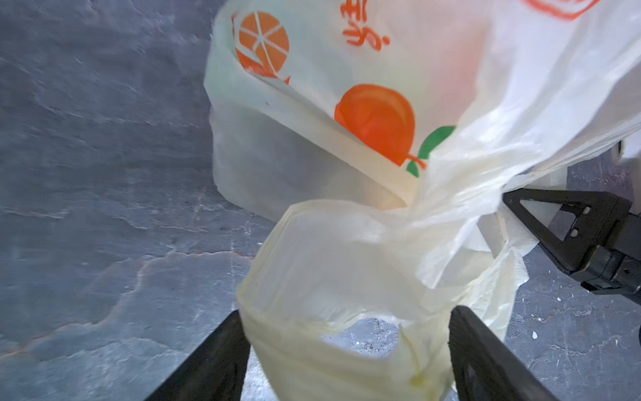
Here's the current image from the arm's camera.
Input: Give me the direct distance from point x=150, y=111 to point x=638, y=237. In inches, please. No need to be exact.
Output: about 14 inches
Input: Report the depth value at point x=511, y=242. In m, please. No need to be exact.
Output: about 0.25 metres
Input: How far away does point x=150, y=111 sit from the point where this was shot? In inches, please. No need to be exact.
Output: about 8 inches
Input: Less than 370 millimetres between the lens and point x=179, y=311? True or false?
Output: true
